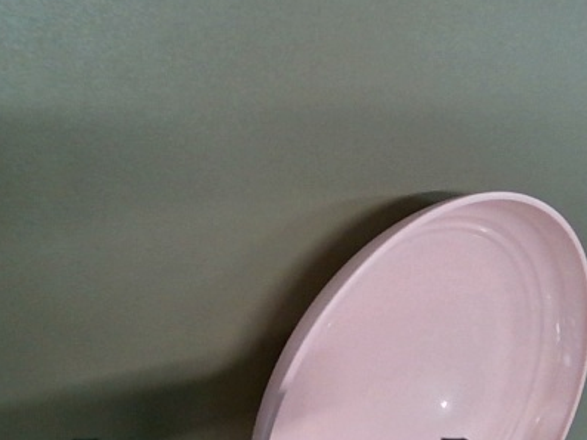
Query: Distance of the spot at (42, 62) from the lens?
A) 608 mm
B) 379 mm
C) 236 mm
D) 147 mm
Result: D
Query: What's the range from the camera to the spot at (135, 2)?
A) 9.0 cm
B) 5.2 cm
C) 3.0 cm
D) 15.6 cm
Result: D
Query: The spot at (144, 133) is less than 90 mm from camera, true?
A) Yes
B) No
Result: B
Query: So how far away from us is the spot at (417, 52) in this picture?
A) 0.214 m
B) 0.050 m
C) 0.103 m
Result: A
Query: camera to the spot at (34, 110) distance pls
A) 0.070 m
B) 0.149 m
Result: B
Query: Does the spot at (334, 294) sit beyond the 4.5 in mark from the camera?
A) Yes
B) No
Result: A
